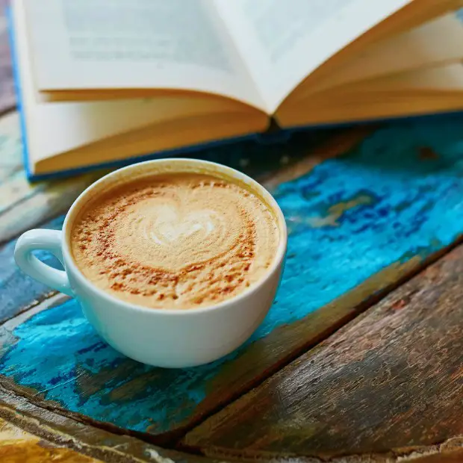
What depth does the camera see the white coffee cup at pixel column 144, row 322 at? 36.3 cm.
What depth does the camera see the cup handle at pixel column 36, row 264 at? 40.3 cm.
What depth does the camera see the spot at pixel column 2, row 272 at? 45.8 cm.
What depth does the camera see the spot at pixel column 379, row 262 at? 46.4 cm.
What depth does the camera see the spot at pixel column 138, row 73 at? 49.8 cm.
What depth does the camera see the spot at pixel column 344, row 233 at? 48.2 cm.
